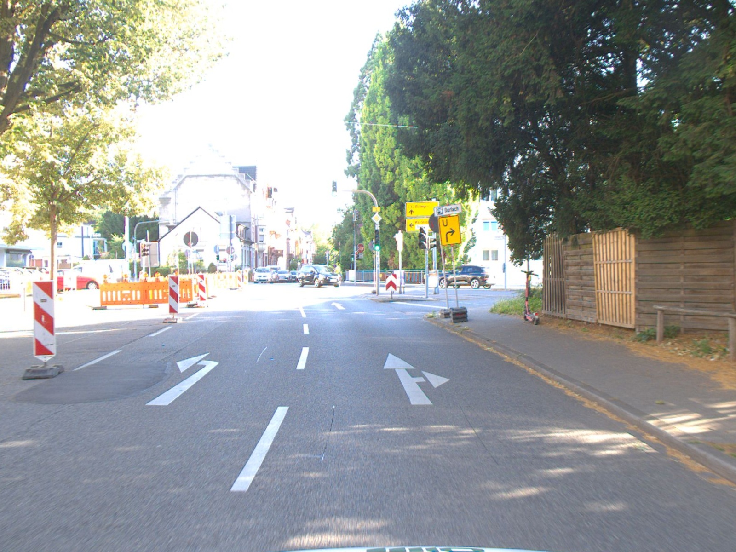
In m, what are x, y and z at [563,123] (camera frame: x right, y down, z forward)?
(4.67, -3.48, 17.64)

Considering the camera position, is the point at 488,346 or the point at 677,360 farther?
the point at 488,346

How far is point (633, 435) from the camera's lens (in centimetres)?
653

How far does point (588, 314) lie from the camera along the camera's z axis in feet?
51.8

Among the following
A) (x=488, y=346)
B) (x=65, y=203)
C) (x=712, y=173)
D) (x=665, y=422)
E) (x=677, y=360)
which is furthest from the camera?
(x=65, y=203)

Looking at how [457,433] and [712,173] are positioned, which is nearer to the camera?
[457,433]

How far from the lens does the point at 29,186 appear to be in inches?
1122

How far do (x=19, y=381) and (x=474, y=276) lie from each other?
44999mm

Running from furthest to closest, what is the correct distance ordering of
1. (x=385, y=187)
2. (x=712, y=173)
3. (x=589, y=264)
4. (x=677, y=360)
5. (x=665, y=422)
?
1. (x=385, y=187)
2. (x=589, y=264)
3. (x=712, y=173)
4. (x=677, y=360)
5. (x=665, y=422)

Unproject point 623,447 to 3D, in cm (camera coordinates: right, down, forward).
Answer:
(210, 134, 605)

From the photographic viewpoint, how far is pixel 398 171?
65.8 meters

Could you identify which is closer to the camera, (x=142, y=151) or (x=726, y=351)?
(x=726, y=351)

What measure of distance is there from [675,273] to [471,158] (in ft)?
16.0

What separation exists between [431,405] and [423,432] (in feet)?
3.84

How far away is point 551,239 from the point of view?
18.0 meters

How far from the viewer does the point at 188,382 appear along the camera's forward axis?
9.19 m

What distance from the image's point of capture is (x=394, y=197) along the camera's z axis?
6589 centimetres

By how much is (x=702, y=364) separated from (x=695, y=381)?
3.64ft

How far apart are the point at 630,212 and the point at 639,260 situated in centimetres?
96

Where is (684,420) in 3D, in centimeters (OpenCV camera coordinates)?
(285, 124, 663)

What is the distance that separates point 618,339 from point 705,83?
13.3ft

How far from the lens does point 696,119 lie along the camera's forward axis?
10151mm

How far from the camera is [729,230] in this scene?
38.9 ft
